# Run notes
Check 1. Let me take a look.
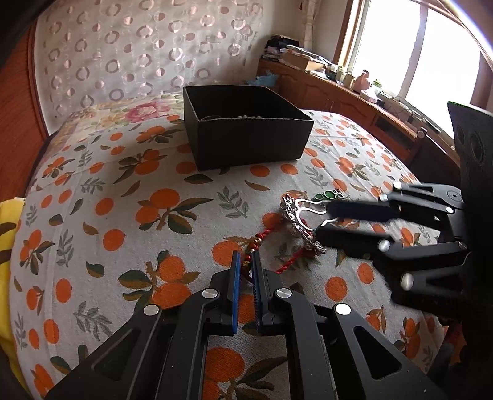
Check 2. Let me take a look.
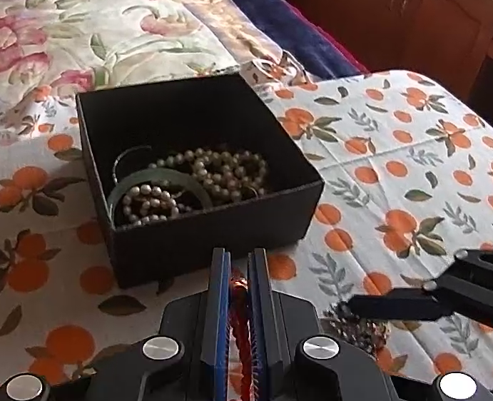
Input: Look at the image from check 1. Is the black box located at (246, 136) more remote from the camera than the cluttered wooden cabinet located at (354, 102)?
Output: No
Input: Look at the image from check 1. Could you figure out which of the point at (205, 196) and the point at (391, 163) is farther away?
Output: The point at (391, 163) lies farther out.
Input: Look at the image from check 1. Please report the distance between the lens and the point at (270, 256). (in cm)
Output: The depth is 14.0 cm.
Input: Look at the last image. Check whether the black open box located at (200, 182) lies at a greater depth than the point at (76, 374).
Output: Yes
